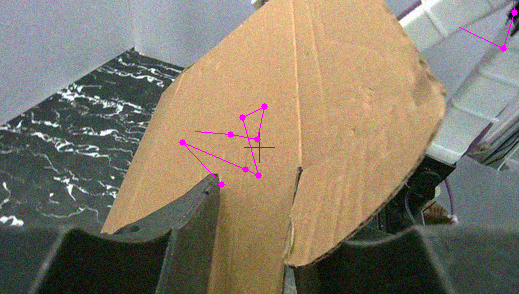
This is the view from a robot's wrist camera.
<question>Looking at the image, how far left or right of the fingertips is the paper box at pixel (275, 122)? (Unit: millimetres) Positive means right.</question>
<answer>+13</answer>
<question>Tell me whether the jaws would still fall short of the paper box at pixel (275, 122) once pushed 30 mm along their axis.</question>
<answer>Nope</answer>
